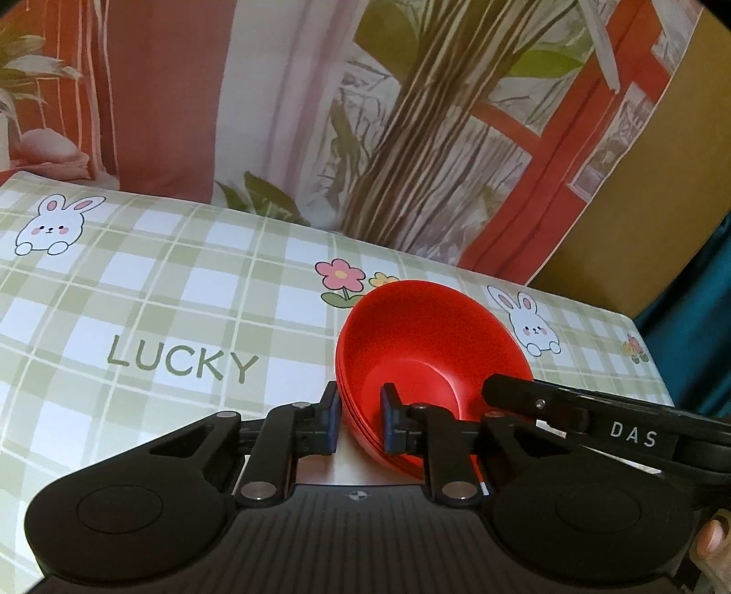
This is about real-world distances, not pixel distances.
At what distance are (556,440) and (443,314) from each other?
0.128 meters

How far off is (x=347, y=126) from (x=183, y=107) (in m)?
0.139

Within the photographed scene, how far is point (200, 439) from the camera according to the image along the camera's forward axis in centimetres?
7.8

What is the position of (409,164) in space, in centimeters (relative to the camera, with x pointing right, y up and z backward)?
(4.4, 12.3, -28.7)

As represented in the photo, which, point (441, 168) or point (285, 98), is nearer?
point (285, 98)

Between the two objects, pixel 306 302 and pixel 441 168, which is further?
pixel 441 168

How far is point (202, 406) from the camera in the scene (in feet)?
0.528

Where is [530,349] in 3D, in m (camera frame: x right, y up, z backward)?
(0.156, -0.042, -0.288)

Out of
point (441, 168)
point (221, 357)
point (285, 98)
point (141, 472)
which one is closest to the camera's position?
point (141, 472)

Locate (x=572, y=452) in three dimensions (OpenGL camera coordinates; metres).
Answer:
(0.052, -0.036, -0.066)

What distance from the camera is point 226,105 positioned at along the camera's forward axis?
0.752ft

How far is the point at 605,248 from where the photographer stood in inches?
14.07

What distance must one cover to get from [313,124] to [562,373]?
31.2 centimetres

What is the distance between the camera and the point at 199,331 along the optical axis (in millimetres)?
189

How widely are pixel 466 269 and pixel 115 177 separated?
39.8 cm

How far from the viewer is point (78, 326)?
0.511 ft

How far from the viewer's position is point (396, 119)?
9.80 inches

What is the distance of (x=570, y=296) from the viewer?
16.75 inches

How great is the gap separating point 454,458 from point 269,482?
4.0 centimetres

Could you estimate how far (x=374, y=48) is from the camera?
199 mm

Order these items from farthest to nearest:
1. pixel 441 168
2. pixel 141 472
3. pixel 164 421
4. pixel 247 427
pixel 441 168, pixel 164 421, pixel 247 427, pixel 141 472

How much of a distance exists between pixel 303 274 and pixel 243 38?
18.7 centimetres
